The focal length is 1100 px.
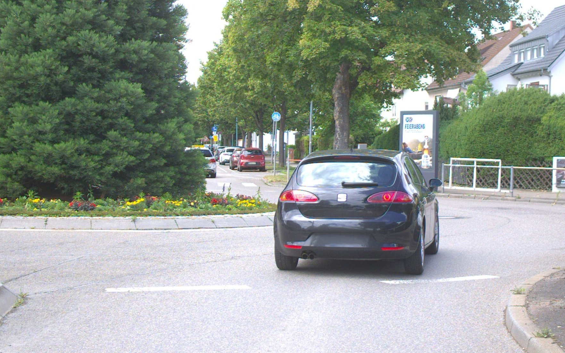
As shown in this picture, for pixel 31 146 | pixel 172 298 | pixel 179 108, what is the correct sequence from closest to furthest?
pixel 172 298 → pixel 31 146 → pixel 179 108

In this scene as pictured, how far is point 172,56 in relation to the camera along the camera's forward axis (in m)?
23.4

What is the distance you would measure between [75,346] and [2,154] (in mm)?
14865

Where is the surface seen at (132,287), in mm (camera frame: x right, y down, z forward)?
(-1558, 1148, 11437)

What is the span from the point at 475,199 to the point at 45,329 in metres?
24.7

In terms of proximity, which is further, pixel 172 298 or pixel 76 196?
pixel 76 196

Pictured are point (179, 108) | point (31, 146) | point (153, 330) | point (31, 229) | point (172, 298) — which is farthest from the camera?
point (179, 108)

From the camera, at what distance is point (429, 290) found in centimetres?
1164

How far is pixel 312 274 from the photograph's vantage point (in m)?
12.7

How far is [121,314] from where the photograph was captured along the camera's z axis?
392 inches

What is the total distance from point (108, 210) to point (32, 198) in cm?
187

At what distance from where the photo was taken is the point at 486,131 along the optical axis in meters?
37.0

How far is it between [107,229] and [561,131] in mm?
20342

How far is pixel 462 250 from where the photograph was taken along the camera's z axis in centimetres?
1617

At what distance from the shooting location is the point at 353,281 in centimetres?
1214

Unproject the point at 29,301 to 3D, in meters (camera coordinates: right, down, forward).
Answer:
(-2.38, 1.17, 10.37)

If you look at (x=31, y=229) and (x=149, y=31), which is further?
(x=149, y=31)

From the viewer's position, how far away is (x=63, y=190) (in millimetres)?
23533

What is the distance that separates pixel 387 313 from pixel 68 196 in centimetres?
1397

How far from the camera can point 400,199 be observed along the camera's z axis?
39.3 feet

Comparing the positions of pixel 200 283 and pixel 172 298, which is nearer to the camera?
pixel 172 298

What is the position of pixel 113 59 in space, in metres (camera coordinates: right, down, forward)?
(-3.46, -2.39, 22.52)

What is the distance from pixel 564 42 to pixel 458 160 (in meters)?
36.5
